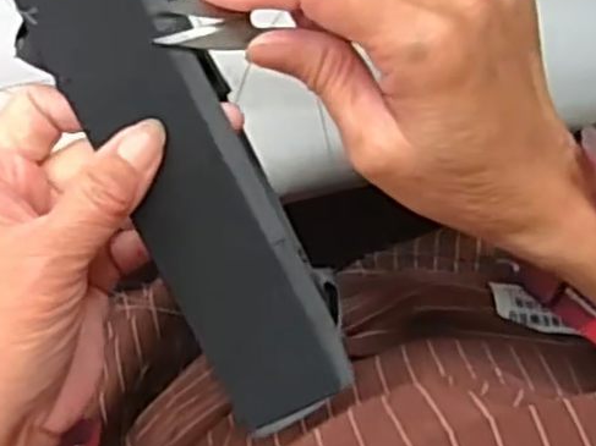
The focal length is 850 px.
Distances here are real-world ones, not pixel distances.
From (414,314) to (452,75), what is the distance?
0.16 m

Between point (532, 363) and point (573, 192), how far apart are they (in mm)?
99

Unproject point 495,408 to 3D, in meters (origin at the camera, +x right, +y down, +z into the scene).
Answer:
(0.054, 0.051, 0.233)

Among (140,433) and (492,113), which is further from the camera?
(140,433)

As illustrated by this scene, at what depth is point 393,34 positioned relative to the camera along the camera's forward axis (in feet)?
0.80

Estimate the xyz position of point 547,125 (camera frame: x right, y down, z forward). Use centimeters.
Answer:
(8.3, -3.2, 27.8)

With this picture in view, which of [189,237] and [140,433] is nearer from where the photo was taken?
[189,237]

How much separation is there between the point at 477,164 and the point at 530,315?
16.9 cm

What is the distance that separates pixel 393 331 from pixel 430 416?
0.435 feet

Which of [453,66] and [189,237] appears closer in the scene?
[453,66]

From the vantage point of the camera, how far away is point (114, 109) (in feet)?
0.92

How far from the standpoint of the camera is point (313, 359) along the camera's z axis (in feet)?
0.95

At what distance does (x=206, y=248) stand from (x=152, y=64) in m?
0.07

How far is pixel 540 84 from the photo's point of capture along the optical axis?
279 millimetres

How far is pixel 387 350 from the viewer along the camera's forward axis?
365 millimetres

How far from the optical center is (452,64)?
0.24 meters

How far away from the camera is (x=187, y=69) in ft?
0.92

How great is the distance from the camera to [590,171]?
28.5cm

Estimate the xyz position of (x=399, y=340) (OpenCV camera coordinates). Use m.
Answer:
(0.044, 0.051, 0.370)

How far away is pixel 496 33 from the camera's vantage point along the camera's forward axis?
0.26 metres

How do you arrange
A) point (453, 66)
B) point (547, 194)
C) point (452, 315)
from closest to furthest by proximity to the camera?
point (453, 66), point (547, 194), point (452, 315)

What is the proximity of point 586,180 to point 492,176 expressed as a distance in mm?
42

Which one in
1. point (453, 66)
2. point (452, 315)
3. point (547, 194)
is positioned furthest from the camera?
point (452, 315)
